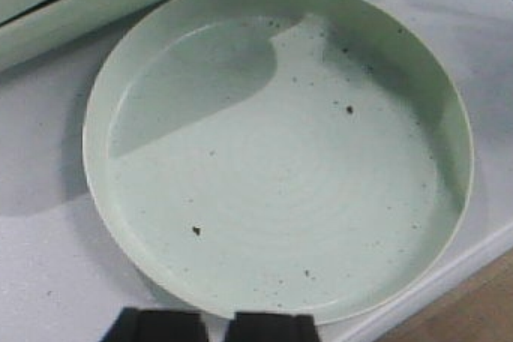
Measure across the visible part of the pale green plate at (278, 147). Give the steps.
Actual span ≈ 18.8 cm
Edges: (82, 136), (473, 161)
Span in pixels = √((473 − 82)² + (161 − 136)²) = 392 px
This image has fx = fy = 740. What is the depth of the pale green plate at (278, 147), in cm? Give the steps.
Depth = focal length × actual span ÷ span in pixels = 740 × 18.8 ÷ 392 = 35.5 cm
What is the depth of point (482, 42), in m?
0.408
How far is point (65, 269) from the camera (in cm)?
34.4
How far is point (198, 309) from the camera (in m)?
0.339
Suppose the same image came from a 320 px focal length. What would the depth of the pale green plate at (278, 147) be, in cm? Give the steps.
Depth = focal length × actual span ÷ span in pixels = 320 × 18.8 ÷ 392 = 15.3 cm
